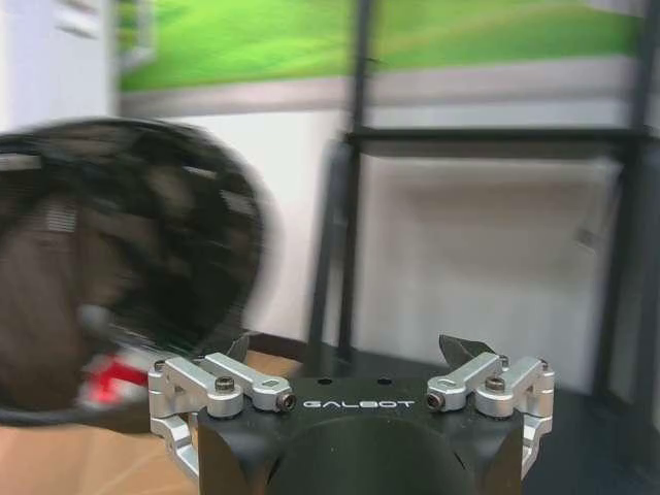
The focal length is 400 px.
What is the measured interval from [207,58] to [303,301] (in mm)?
764

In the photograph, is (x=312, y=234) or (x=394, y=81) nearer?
(x=394, y=81)

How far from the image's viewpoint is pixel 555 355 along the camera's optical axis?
2.944ft

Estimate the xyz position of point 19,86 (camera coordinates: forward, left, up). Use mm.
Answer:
(809, 616, 334)

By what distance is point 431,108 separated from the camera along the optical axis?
0.949 m

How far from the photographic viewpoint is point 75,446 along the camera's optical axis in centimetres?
73.9

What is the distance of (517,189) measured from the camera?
89.4cm

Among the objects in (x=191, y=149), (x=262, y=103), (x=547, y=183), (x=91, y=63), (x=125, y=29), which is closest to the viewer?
(x=191, y=149)

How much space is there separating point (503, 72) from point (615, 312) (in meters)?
0.546

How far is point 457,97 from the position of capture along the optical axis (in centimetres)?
92.4

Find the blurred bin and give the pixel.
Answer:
(114, 376)

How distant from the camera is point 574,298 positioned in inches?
34.35

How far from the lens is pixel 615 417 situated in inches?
29.39

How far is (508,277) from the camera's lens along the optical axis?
3.021 feet

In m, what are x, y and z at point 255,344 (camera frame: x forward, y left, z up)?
(1.198, 0.205, -0.279)

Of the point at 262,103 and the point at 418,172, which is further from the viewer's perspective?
the point at 262,103

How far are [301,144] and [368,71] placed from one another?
0.961ft

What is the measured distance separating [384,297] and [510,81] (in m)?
0.577
